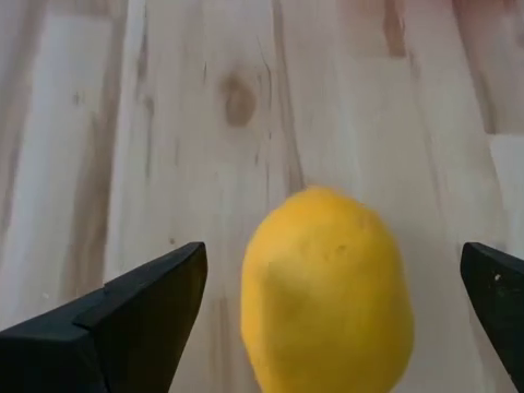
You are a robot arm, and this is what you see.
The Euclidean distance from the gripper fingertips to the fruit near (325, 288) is 14 millimeters.
